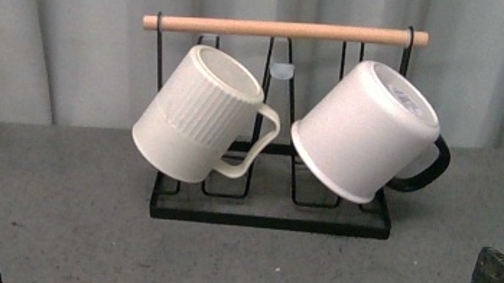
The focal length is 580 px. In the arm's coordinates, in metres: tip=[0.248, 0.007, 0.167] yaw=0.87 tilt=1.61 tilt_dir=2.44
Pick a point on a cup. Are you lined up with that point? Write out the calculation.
Cup: pixel (211, 98)
Going straight down, the gripper lands: below the image
Gap right in the image: about 0.014 m
Gap up in the image: about 0.343 m
Image right, in the arm's axes = (cos(yaw), sin(yaw)) = (cos(0.87), sin(0.87)) = (0.645, 0.764)
Image up, in the arm's axes = (-sin(yaw), cos(yaw)) = (-0.764, 0.645)
Move = gap right * image right + gap up * image up = 0.014 * (0.645, 0.764) + 0.343 * (-0.764, 0.645) = (-0.253, 0.232) m
New position = tip + move = (0.248, 0.007) + (-0.253, 0.232) = (-0.005, 0.239) m
Length of the move = sqrt((-0.253)^2 + 0.232^2) = 0.343 m
Lined up (within 0.02 m)? 0.343 >= 0.02, so no
